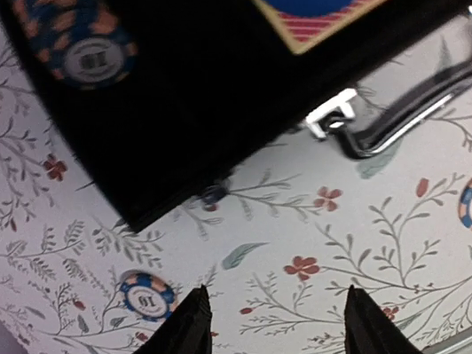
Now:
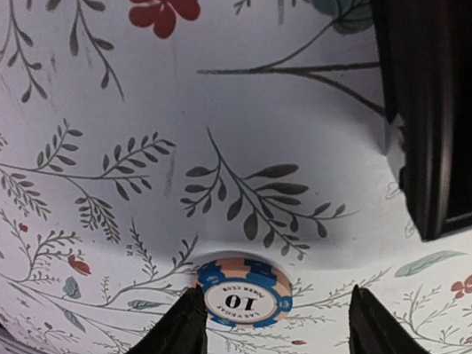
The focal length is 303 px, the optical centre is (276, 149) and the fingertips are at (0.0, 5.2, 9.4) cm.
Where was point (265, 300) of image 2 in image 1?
[156, 296]
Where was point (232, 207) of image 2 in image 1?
[115, 245]
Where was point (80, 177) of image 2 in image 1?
[60, 250]
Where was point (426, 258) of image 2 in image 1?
[234, 252]
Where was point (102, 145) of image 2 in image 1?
[60, 231]
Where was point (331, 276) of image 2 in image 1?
[183, 275]
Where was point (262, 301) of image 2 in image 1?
[155, 297]
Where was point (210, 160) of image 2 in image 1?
[96, 225]
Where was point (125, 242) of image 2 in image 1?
[89, 280]
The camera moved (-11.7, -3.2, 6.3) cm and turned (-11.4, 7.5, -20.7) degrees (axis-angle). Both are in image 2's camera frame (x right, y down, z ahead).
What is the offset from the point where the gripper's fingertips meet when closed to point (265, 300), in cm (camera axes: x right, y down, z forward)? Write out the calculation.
Same point in image 1: (156, 296)
Lens distortion: too large to triangulate
Depth ≈ 10.4 cm
Right of the camera ≈ -0.4 cm
Down from the camera ≈ 5.7 cm
Offset = (right, down, depth) - fingertips = (-0.4, 5.7, 10.4) - (0.0, 5.2, 9.4) = (-0.4, 0.5, 1.0) cm
Would the fingertips close on that exact spot? maybe
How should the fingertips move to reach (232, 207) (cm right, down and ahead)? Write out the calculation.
Same point in image 1: (115, 245)
Lens distortion: too large to triangulate
Depth ≈ 9.2 cm
Right of the camera = (x - centre x) * depth / focal length = (232 - 276) * 9.2 / 303 = -1.3 cm
Down from the camera = (y - centre y) * depth / focal length = (207 - 149) * 9.2 / 303 = 1.8 cm
Offset = (right, down, depth) - fingertips = (-1.3, 1.8, 9.2) - (0.0, 5.2, 9.4) = (-1.3, -3.4, -0.2) cm
Would the fingertips close on that exact spot? no
